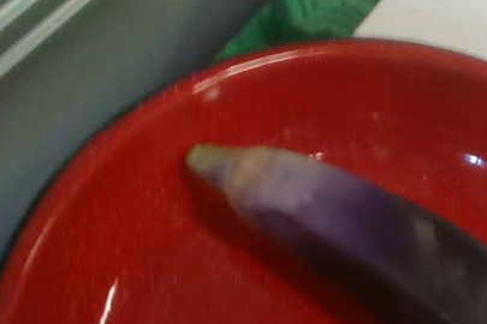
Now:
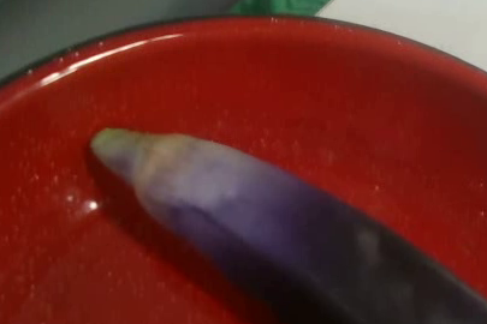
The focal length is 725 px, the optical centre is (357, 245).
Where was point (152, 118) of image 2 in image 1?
[233, 133]
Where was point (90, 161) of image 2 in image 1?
[187, 173]
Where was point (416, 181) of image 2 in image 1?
[458, 169]
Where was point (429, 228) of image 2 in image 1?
[473, 209]
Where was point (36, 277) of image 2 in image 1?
[155, 275]
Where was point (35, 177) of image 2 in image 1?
[147, 190]
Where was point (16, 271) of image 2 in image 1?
[139, 271]
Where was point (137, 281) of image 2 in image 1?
[236, 272]
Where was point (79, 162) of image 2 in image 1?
[179, 176]
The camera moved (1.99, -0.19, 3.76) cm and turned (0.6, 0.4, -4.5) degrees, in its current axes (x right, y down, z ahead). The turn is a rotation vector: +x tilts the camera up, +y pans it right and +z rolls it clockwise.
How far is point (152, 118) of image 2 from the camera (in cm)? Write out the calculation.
Same point in image 1: (233, 133)
Lens distortion: small
Corrected for the turn = (233, 133) rotated by (-0.6, -0.4, 4.5) degrees = (237, 131)
Disparity in x = 237 - 152 = 85 px
Pixels from centre = 237 - 357 = -120 px
Depth = (focal length × move right - pixels from centre × move ahead) / disparity = (725 × 1.99 - (-120) × 3.76) / 85 = (1442.75 - (-451.2)) / 85 = 1893.95 / 85 = 22.3 cm
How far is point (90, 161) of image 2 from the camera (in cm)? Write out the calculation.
Same point in image 1: (187, 173)
Lens distortion: small
Corrected for the turn = (187, 173) rotated by (-0.6, -0.4, 4.5) degrees = (188, 167)
Disparity in x = 188 - 90 = 98 px
Pixels from centre = 188 - 357 = -169 px
Depth = (focal length × move right - pixels from centre × move ahead) / disparity = (725 × 1.99 - (-169) × 3.76) / 98 = (1442.75 - (-635.44)) / 98 = 2078.19 / 98 = 21.2 cm
